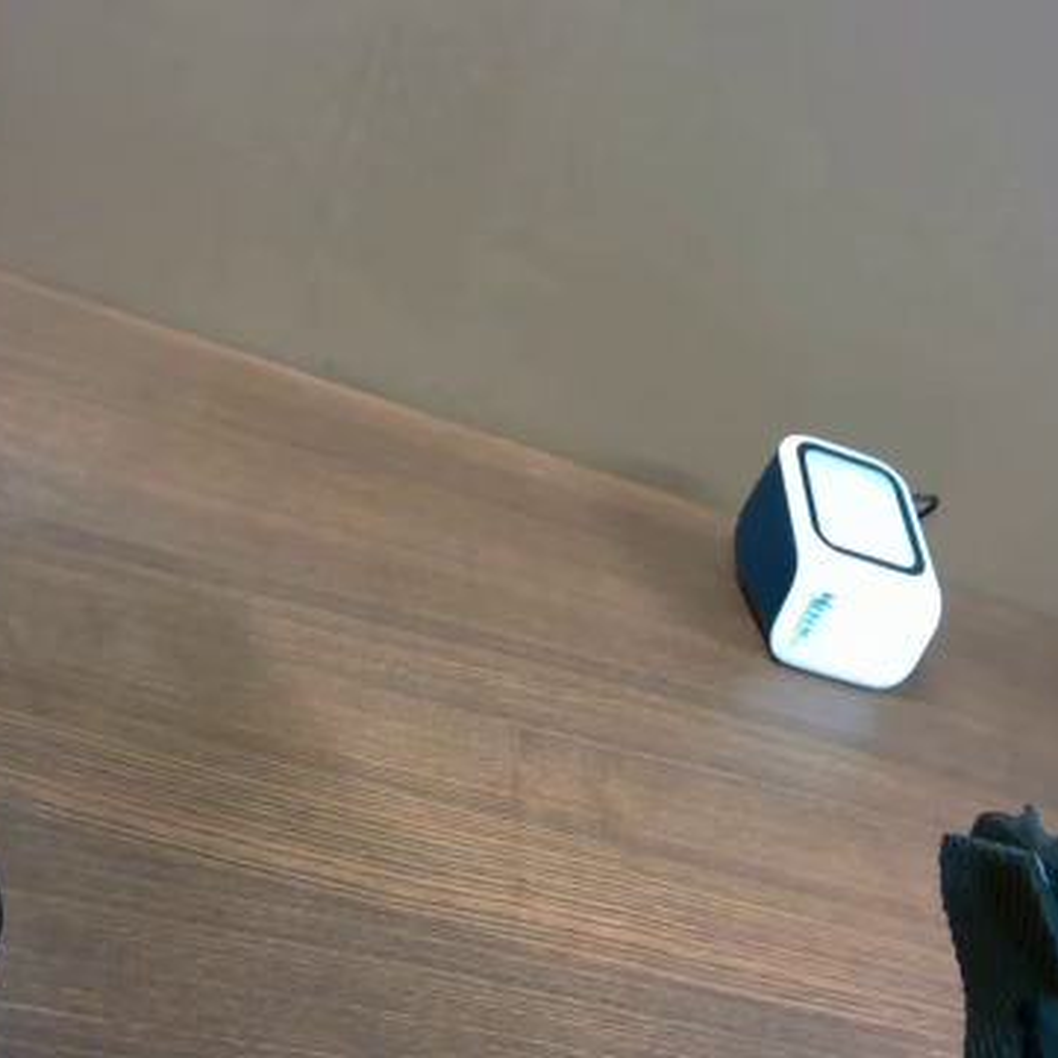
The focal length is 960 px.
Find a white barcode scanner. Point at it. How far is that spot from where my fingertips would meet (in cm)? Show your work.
Where the fingertips would meet: at (472, 868), depth ~ 9.5 cm
White barcode scanner: at (841, 589), depth ~ 49.1 cm
Forward = object depth - fingertip depth = 49.1 - 9.5 = 39.6 cm
Right of the fingertips ~ 18.6 cm
Down from the fingertips ~ -0.4 cm
Straight-line distance = sqrt(forward**2 + right**2 + down**2) = sqrt(39.6**2 + 18.6**2 + (-0.4)**2) = 43.8 cm
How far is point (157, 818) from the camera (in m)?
0.29
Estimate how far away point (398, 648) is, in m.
0.41
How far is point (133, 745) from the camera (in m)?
0.31
